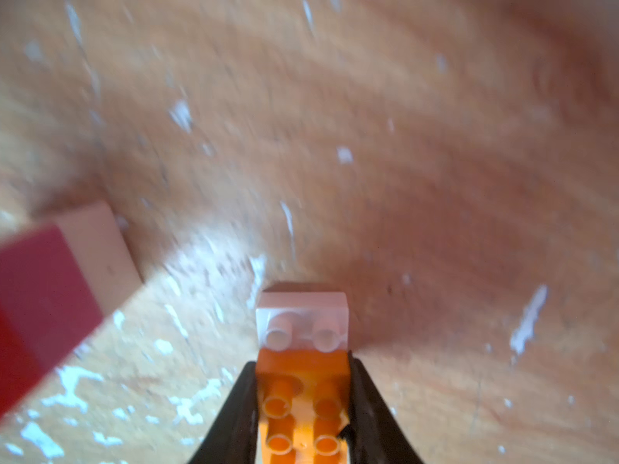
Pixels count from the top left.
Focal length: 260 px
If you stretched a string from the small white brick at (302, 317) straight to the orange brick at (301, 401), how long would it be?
The distance of the small white brick at (302, 317) from the orange brick at (301, 401) is about 2.4 cm.

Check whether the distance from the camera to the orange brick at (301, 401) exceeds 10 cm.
No

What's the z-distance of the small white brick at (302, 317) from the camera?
The small white brick at (302, 317) lies at roughly 8.9 cm from the camera.

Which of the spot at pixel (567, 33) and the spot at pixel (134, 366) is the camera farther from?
As for the spot at pixel (567, 33) and the spot at pixel (134, 366), the farther away is the spot at pixel (134, 366).

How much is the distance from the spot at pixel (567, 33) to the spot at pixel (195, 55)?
The straight-line distance between the spot at pixel (567, 33) and the spot at pixel (195, 55) is 10.2 cm.

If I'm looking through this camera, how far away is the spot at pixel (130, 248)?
In this image, the depth of the spot at pixel (130, 248) is roughly 9.2 cm.

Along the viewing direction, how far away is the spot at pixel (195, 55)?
The distance from the camera to the spot at pixel (195, 55) is 7.2 cm.

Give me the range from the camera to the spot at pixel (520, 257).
The distance between the lens and the spot at pixel (520, 257) is 9.2 cm.

